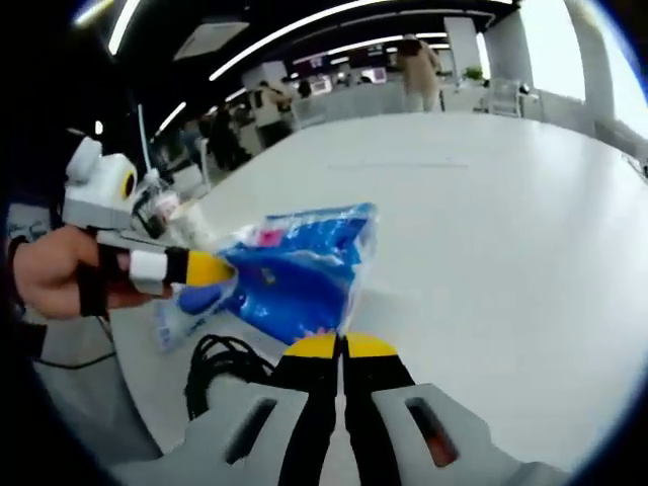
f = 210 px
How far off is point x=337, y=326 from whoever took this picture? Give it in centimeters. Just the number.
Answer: 12.2
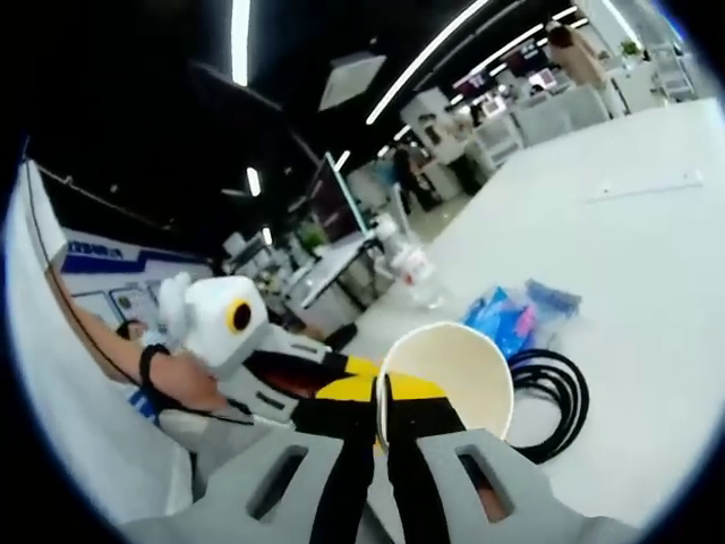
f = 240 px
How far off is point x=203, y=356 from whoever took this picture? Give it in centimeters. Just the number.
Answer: 13.0
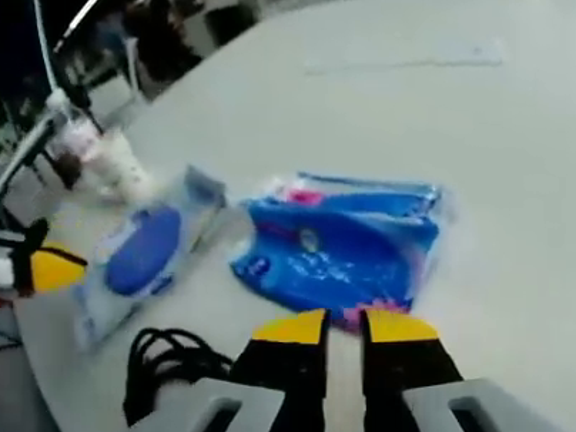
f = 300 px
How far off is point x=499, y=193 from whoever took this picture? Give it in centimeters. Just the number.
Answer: 17.3
